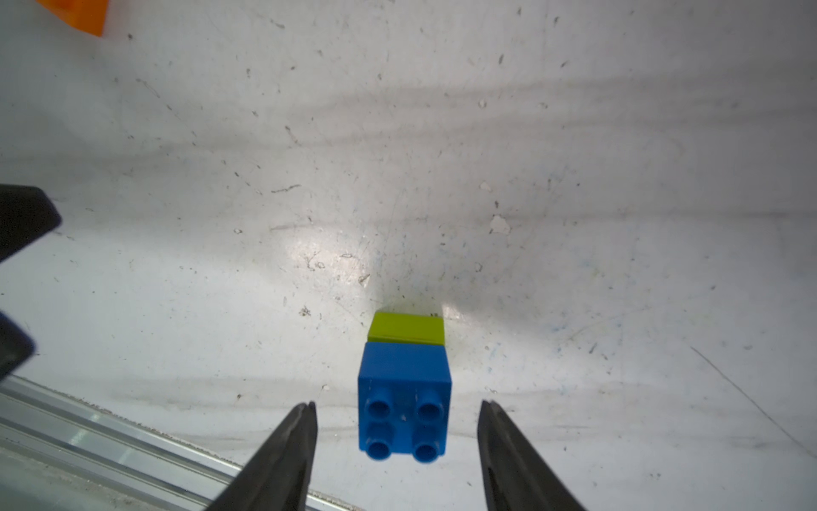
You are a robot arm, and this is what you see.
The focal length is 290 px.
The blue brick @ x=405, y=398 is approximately 3cm in width.
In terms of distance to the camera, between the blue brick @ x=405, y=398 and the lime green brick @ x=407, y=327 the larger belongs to the lime green brick.
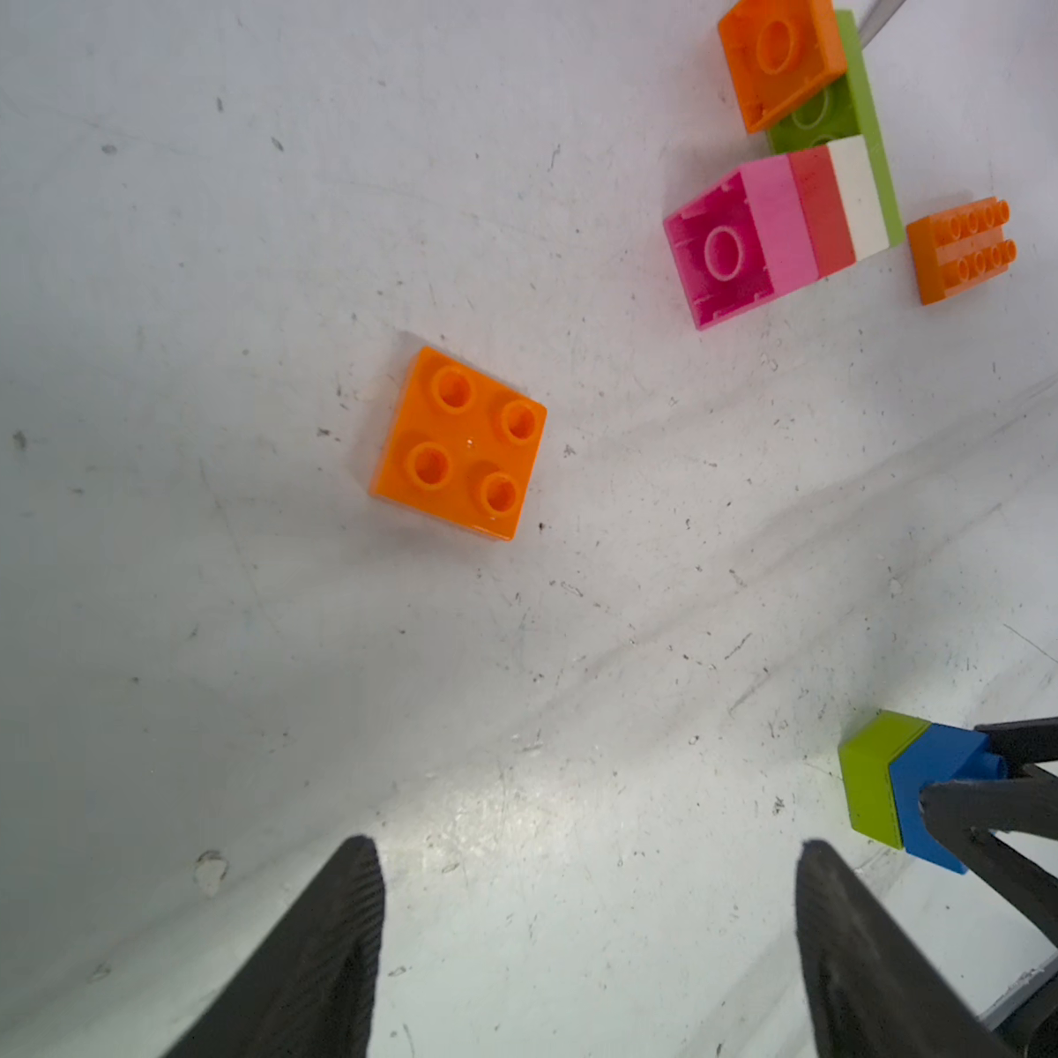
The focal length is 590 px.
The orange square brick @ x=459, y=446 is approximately 3cm in width.
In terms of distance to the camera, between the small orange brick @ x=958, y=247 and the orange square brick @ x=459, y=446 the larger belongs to the small orange brick.
